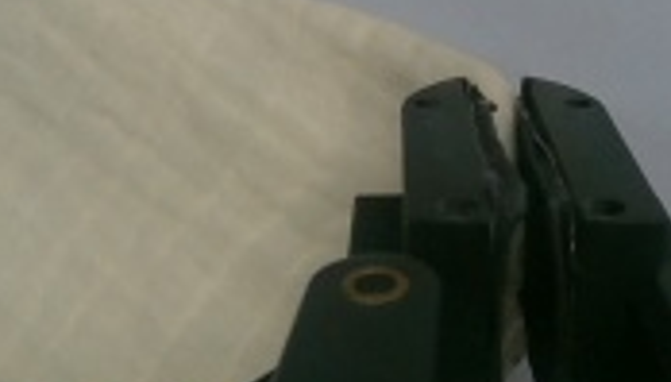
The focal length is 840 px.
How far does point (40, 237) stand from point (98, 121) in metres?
0.020

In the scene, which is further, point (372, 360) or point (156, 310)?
point (156, 310)

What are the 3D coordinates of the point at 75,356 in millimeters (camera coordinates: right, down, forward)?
(-30, 19, 105)

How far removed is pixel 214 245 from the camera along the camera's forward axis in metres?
0.114

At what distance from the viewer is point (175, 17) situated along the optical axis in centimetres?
13.5

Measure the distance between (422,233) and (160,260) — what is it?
0.155 feet

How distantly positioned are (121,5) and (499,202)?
7.9 cm

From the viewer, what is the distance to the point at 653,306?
0.070 metres

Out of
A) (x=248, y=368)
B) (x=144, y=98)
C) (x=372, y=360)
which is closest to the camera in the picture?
(x=372, y=360)

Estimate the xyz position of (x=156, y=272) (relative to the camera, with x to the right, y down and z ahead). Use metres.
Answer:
(-0.023, 0.010, 0.112)

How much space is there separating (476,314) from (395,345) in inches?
0.62

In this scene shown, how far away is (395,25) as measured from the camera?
13.3 cm

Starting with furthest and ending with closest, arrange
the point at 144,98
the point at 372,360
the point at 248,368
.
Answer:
the point at 144,98 > the point at 248,368 > the point at 372,360

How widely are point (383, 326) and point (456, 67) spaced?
67mm

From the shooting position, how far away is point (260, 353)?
4.09 inches

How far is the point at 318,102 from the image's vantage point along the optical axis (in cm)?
12.4

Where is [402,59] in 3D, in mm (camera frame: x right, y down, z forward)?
(10, -20, 125)

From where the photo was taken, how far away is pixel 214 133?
12.3 cm

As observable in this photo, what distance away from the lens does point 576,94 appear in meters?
0.098

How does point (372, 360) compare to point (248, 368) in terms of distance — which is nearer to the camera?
point (372, 360)

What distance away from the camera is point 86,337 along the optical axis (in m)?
0.107
